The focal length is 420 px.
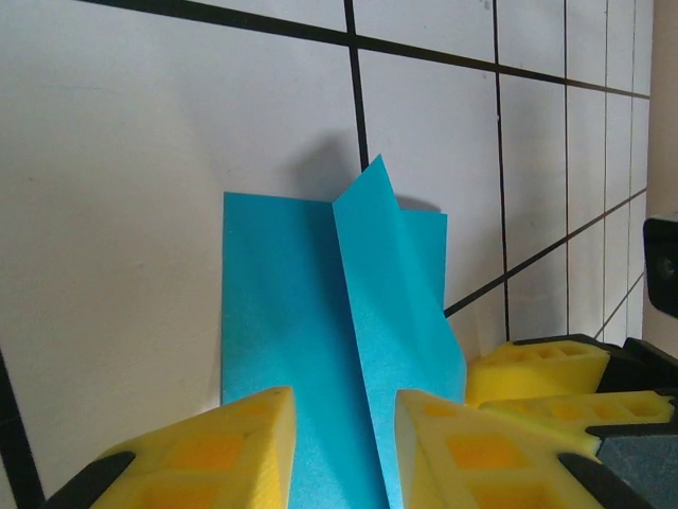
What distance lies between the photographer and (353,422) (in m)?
0.135

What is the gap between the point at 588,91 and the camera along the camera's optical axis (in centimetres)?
29.8

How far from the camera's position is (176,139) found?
0.089 meters

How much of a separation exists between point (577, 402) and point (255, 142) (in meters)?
0.140

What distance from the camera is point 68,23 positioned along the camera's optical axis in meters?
0.074

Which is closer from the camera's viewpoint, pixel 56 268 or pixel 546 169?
pixel 56 268

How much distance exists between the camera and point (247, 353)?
0.105m

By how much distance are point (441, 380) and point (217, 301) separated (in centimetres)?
9.1

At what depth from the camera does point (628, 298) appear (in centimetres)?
44.5

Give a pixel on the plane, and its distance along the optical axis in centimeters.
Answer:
(307,318), 11.8 centimeters

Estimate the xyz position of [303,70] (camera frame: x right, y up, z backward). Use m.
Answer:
(-0.009, 0.050, -0.112)

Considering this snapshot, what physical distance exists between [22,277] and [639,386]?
0.715ft

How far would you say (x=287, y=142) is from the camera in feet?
0.361

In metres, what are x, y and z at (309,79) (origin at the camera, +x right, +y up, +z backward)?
(-0.007, 0.048, -0.114)

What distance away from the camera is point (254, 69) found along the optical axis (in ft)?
0.333

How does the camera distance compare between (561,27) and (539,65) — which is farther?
(561,27)

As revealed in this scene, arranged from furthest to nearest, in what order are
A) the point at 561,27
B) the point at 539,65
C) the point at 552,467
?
the point at 561,27 > the point at 539,65 > the point at 552,467

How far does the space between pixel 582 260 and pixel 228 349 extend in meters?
0.296
